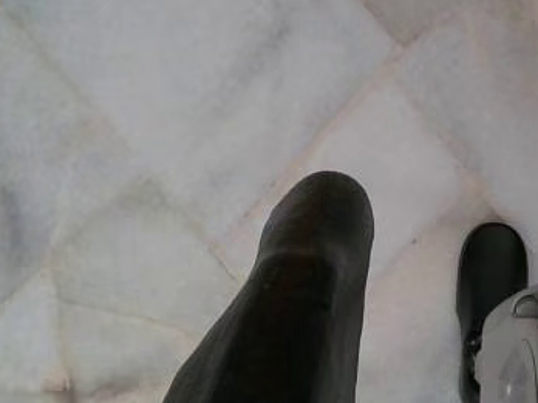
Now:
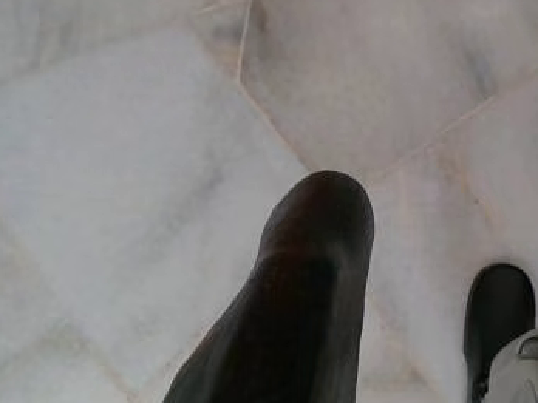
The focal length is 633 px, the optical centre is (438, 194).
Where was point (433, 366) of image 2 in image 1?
[510, 202]
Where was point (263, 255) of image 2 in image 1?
on the gripper
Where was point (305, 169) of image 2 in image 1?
[371, 14]
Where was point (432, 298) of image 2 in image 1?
[505, 135]
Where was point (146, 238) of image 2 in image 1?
[218, 92]
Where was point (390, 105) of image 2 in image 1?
out of view
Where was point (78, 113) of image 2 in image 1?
out of view
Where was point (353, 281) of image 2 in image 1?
on the gripper
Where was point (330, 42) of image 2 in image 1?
out of view
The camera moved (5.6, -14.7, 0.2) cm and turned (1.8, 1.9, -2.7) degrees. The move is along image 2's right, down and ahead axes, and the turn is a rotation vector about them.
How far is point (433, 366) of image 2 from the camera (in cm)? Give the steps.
Same point in image 1: (510, 202)
Lens distortion: small
Without the rotation = (510, 202) rotated by (-1.8, -1.9, 2.7) degrees = (488, 225)
Parallax in y = 225 - 366 = -141 px
Pixels from centre = 225 - 194 = 31 px
Depth = (focal length · move down - pixels from centre · move ahead) / parallax = (633 · (-14.7) - 31 · 0.2) / (-141) = (-9305.1 - 6.2) / (-141) = -9311.3 / (-141) = 66.0 cm
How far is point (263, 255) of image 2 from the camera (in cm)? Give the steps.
Same point in image 1: it moves with the camera, so can't triangulate
Estimated depth ≈ 7.9 cm
